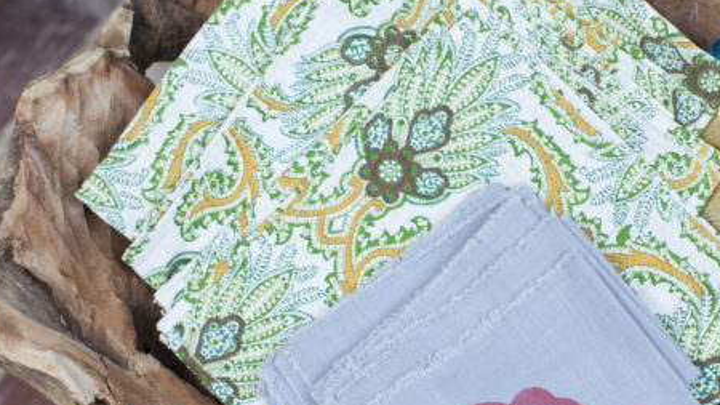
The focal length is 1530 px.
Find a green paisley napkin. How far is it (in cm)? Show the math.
Pixel: (378, 232)
Endpoints: (167, 314), (700, 223)
Apparent size = √((700 - 167)² + (314 - 223)²) = 541 px
Physical size ≈ 28.1 cm
Distance = focal length × physical size / apparent size = 1530 × 28.1 / 541 = 79.5 cm
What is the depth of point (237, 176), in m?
0.805
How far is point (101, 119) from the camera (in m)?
0.820
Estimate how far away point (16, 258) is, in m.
0.779
